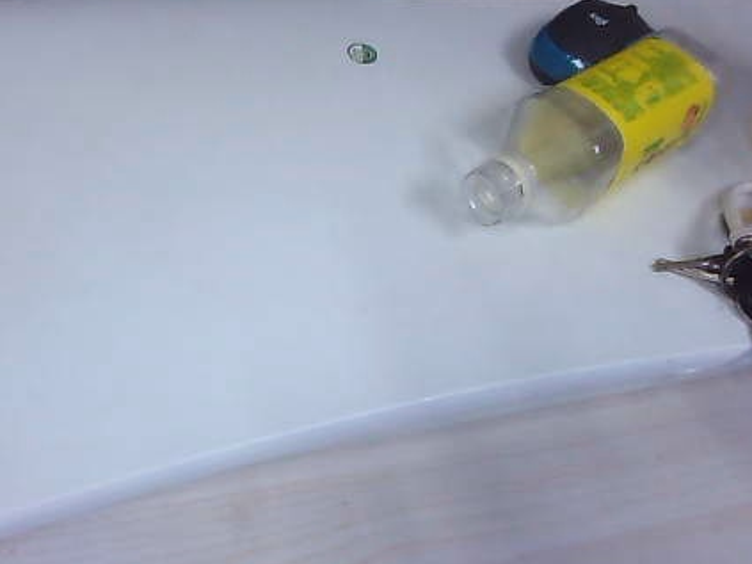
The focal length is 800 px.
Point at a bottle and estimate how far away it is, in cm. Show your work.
Location: (589, 130)
Opposite edges: (553, 87), (617, 179)
Size in pixels = √((617 − 553)² + (179 − 87)²) = 112 px
Physical size ≈ 5.6 cm
Depth = focal length × physical size / size in pixels = 800 × 5.6 / 112 = 40.0 cm
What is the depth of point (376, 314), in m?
0.373
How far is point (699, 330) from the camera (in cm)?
39.7
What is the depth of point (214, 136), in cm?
42.7
